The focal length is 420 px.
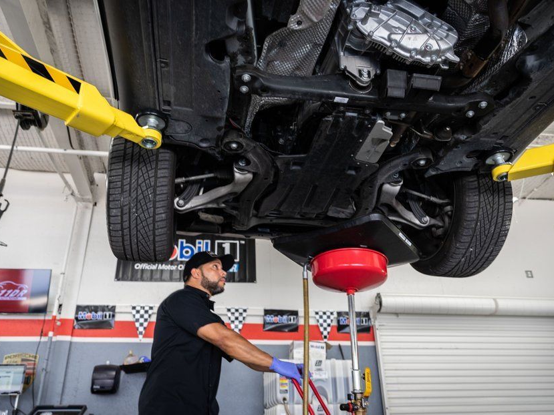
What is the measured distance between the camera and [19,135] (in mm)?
4424

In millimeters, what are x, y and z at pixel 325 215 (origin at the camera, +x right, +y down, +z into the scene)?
(267, 46, 2314)

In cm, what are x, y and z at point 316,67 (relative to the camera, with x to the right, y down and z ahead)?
(14, -51, 152)

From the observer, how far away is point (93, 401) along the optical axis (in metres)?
3.89

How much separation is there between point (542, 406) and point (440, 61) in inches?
197

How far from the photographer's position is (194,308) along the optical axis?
2030 millimetres

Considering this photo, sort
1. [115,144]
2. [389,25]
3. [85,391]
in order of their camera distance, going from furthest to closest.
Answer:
[85,391]
[115,144]
[389,25]

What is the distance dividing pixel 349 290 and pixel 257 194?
2.08ft

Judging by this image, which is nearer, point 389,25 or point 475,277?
point 389,25

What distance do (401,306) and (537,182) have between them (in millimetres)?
2811

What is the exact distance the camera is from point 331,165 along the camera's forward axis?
6.03 ft

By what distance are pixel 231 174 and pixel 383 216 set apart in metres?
0.75

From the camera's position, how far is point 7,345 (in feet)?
13.1

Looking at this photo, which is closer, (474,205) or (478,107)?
(478,107)

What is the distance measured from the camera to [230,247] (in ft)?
15.7

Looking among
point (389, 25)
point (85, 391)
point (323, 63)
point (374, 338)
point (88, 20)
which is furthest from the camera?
point (374, 338)

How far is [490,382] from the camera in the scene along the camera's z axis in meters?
4.70

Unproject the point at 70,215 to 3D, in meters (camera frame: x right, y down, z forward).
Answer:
(-2.34, 0.09, 4.67)

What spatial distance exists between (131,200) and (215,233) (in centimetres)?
76

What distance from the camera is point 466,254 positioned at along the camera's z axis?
2186 millimetres

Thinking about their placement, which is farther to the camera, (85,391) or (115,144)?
(85,391)

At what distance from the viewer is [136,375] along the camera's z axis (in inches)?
158

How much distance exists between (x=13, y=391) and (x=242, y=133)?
3.36 metres
